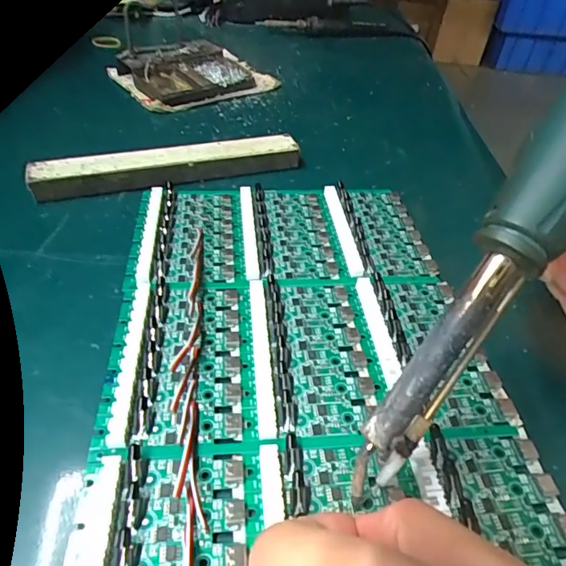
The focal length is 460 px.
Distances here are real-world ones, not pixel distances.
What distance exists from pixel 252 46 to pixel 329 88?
193 mm

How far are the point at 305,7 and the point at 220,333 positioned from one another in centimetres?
60.5

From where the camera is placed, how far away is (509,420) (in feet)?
0.703

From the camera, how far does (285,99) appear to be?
1.614 ft

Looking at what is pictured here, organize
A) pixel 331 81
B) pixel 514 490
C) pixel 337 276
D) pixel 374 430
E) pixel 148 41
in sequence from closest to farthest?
pixel 374 430 < pixel 514 490 < pixel 337 276 < pixel 331 81 < pixel 148 41

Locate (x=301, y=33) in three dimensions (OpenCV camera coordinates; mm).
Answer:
(27, -361, 664)

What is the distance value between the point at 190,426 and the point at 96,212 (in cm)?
18.7

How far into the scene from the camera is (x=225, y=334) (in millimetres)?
243

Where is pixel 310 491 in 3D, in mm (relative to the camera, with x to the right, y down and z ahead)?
(11, 85, 186)

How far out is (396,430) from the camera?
166mm

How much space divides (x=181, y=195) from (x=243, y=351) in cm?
15.1

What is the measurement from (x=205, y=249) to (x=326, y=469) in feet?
0.518

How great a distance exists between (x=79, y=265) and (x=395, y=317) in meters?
0.192

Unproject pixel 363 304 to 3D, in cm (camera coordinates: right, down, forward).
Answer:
(4.6, 1.2, 26.5)

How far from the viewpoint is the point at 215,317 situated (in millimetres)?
252

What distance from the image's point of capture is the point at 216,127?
1.417 feet

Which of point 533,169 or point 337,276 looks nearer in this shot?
point 533,169

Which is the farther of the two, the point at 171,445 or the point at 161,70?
the point at 161,70

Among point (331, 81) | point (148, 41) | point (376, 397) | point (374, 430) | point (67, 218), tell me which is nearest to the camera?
point (374, 430)

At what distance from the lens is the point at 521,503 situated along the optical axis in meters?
0.187

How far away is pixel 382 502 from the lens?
184 millimetres

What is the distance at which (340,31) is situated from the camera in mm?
660

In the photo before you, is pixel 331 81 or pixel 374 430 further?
pixel 331 81
